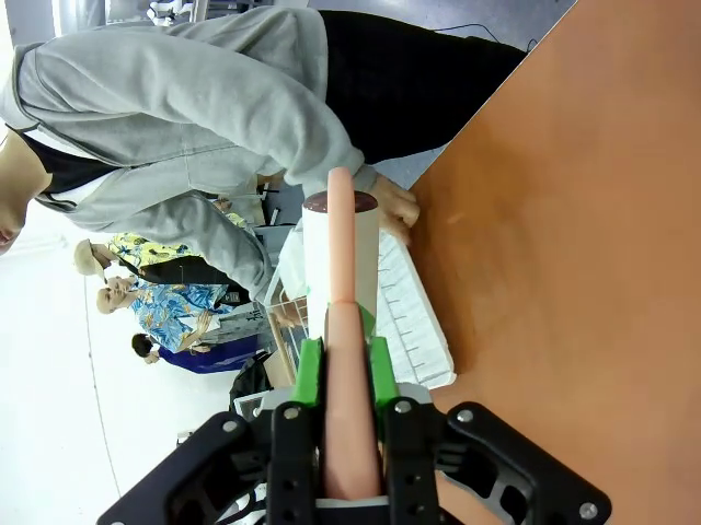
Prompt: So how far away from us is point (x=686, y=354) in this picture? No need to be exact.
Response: 262 millimeters

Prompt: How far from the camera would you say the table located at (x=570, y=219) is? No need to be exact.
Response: 372 millimeters

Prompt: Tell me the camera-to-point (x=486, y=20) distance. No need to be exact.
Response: 1180 millimeters

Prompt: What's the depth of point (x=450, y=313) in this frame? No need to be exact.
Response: 570 millimeters

